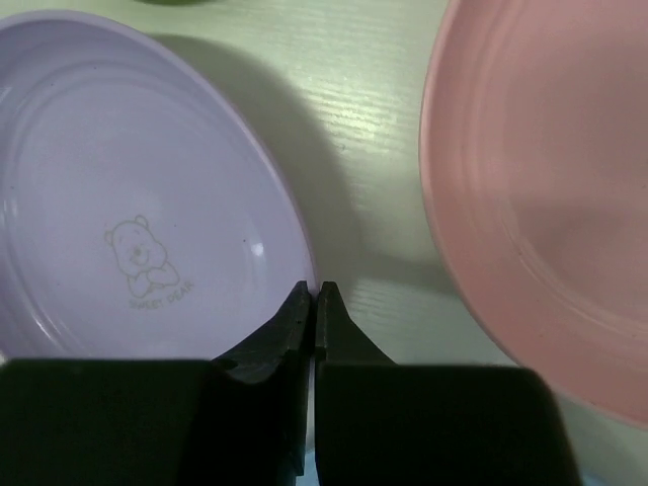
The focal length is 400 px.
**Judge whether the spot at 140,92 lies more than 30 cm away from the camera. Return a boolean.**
false

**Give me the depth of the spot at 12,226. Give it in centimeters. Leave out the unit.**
19.9

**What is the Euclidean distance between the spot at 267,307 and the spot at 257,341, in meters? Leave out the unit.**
0.085

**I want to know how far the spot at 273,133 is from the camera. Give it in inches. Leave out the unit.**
6.3

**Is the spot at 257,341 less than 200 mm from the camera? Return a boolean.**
true

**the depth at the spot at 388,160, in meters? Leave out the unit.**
0.152

